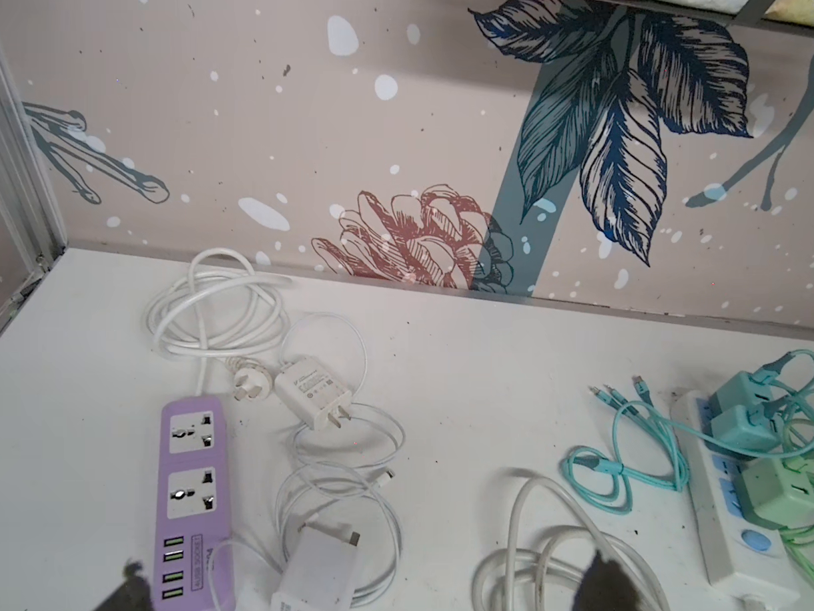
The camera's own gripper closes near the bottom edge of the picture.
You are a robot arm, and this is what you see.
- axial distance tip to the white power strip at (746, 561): 17.8 centimetres
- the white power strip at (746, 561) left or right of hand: right
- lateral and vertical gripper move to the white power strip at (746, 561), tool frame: 31.0 centimetres right / 22.1 centimetres down
